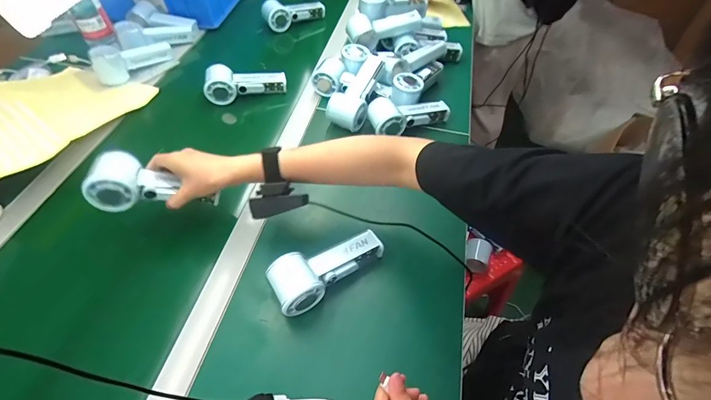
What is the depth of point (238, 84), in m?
0.671
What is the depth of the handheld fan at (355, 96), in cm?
66.5
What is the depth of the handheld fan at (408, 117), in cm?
63.4
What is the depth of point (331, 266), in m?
0.434
